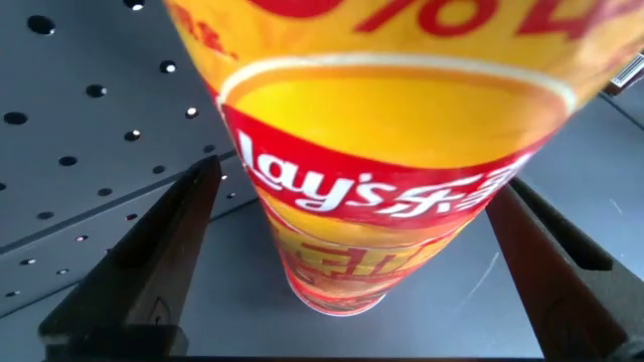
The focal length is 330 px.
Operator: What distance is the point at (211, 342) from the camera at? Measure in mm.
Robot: Around 167 mm
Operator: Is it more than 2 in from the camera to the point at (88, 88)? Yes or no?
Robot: Yes
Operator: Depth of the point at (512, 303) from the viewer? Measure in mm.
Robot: Around 172 mm
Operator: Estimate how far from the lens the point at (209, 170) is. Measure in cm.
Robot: Around 11.6 cm
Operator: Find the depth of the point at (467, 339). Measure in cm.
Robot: Around 16.3 cm
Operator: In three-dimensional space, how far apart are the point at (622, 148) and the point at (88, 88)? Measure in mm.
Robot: Around 299 mm
